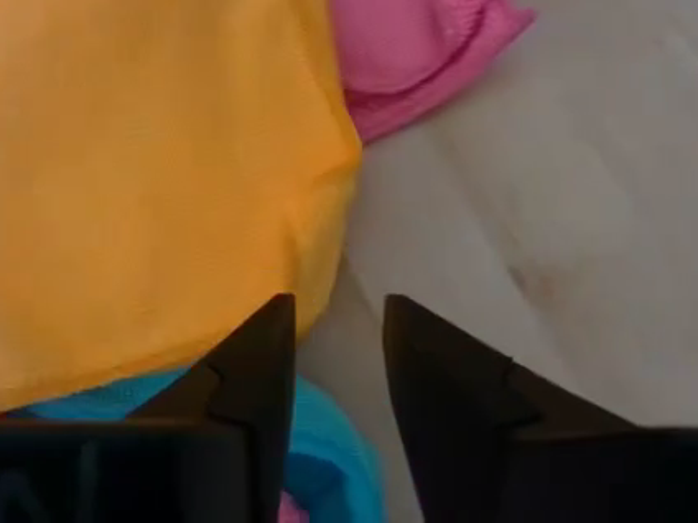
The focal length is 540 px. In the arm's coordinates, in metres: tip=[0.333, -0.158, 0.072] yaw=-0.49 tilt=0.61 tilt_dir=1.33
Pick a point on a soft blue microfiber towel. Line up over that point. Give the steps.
Soft blue microfiber towel: at (331, 464)
Spot straight below the gripper: (368, 338)
Error right in the picture ≈ -0.009 m
Error up in the picture ≈ -0.036 m
Picture right, in the arm's axes = (cos(yaw), sin(yaw)) = (cos(-0.49), sin(-0.49)) = (0.882, -0.471)
Picture up, in the arm's axes = (-sin(yaw), cos(yaw)) = (0.471, 0.882)
Move = error right * picture right + error up * picture up = -0.009 * (0.882, -0.471) + (-0.036) * (0.471, 0.882) = (-0.025, -0.028) m
New position = tip + move = (0.333, -0.158) + (-0.025, -0.028) = (0.308, -0.186) m
Distance to move = sqrt((-0.025)^2 + (-0.028)^2) = 0.038 m
Already lined up (within 0.02 m)? 0.038 >= 0.02, so no
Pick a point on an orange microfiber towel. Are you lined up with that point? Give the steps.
Orange microfiber towel: at (83, 178)
Spot straight below the gripper: (368, 338)
Error right in the picture ≈ -0.086 m
Error up in the picture ≈ 0.048 m
Picture right, in the arm's axes = (cos(yaw), sin(yaw)) = (cos(-0.49), sin(-0.49)) = (0.882, -0.471)
Picture up, in the arm's axes = (-sin(yaw), cos(yaw)) = (0.471, 0.882)
Move = error right * picture right + error up * picture up = -0.086 * (0.882, -0.471) + 0.048 * (0.471, 0.882) = (-0.053, 0.083) m
New position = tip + move = (0.333, -0.158) + (-0.053, 0.083) = (0.280, -0.075) m
Distance to move = sqrt((-0.053)^2 + 0.083^2) = 0.098 m
Lined up (within 0.02 m)? 0.098 >= 0.02, so no
